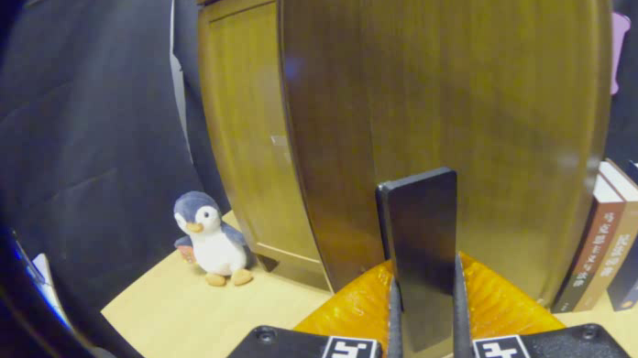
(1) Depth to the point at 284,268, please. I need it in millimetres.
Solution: 670 mm
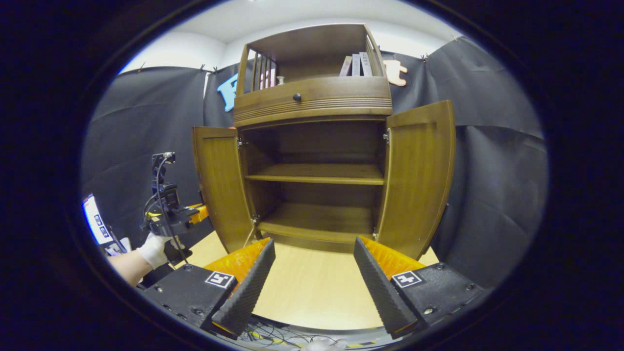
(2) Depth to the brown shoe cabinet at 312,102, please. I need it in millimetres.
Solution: 450 mm
